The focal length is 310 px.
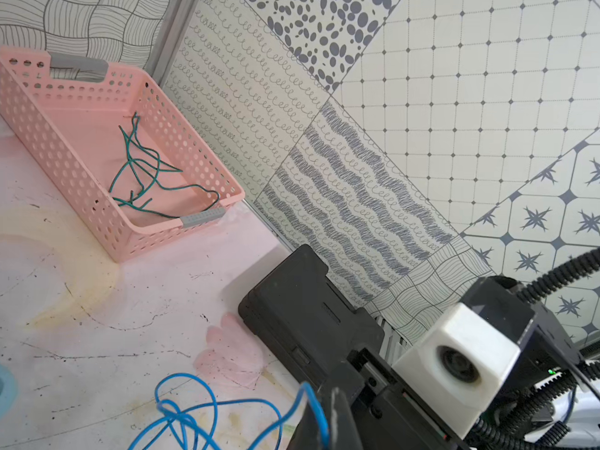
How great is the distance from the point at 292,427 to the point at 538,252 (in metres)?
0.509

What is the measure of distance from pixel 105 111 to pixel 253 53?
0.286 m

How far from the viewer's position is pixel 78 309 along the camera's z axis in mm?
372

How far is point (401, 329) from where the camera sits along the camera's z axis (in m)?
0.710

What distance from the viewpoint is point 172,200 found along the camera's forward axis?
0.549 meters

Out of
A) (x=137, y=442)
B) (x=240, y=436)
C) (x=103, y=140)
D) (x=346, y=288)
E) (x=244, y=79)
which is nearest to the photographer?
(x=137, y=442)

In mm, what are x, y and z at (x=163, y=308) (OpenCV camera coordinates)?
(-180, 105, 430)

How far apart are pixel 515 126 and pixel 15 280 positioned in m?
0.698

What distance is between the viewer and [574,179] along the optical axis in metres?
0.474

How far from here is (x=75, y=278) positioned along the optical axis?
15.37 inches

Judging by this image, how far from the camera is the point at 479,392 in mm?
130

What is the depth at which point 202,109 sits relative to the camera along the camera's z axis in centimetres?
73.4

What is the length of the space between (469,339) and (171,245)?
1.504 ft

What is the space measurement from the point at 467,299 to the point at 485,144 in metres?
0.476

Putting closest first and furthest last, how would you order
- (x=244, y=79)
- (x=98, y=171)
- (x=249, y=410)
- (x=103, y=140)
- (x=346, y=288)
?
1. (x=249, y=410)
2. (x=98, y=171)
3. (x=103, y=140)
4. (x=244, y=79)
5. (x=346, y=288)

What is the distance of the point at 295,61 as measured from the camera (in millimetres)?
608

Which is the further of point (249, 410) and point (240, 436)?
point (249, 410)

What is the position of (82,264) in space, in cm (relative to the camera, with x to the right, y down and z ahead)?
(-26.4, 4.7, 40.4)

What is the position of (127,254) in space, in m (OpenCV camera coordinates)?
(-0.221, 0.037, 0.423)

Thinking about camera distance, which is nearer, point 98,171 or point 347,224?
point 98,171

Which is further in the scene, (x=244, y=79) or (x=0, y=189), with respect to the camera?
(x=244, y=79)

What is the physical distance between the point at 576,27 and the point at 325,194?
1.536 ft

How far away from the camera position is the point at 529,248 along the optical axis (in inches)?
21.11
